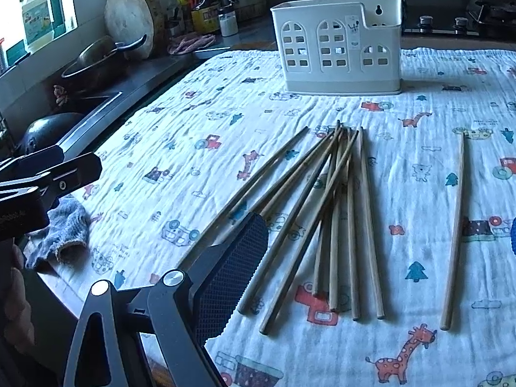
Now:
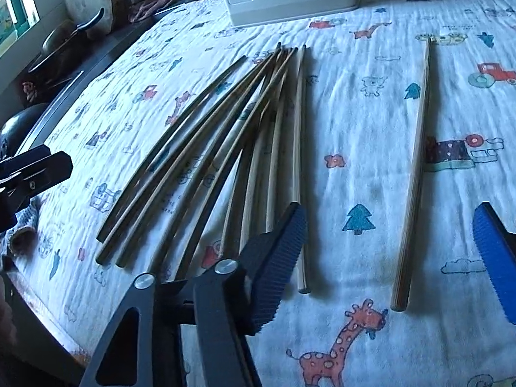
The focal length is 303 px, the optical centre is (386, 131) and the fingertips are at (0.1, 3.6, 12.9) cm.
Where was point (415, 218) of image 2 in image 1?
[455, 272]
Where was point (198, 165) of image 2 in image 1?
[282, 222]
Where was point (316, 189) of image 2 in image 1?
[385, 249]
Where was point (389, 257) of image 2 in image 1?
[437, 297]
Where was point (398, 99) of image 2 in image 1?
[441, 185]
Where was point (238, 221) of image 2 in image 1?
[326, 269]
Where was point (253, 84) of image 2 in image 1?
[323, 159]
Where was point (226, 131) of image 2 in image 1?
[303, 197]
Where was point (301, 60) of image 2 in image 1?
[361, 142]
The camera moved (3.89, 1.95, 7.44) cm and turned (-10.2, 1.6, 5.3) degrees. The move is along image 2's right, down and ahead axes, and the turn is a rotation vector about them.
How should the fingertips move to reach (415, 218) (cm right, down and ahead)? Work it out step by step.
Match in image 1: (455, 272)
Lens distortion: too large to triangulate
Depth ≈ 14.7 cm
Right of the camera ≈ 1.5 cm
Down from the camera ≈ 4.4 cm
From the fingertips = (right, down, depth) - fingertips = (1.5, 4.4, 14.7) - (0.1, 3.6, 12.9) = (1.4, 0.8, 1.8) cm
Between the fingers? no
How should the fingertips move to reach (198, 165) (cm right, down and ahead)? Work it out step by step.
Match in image 1: (282, 222)
Lens distortion: too large to triangulate
Depth ≈ 17.6 cm
Right of the camera ≈ -12.7 cm
Down from the camera ≈ 2.4 cm
From the fingertips = (right, down, depth) - fingertips = (-12.7, 2.4, 17.6) - (0.1, 3.6, 12.9) = (-12.8, -1.2, 4.7) cm
Between the fingers? no
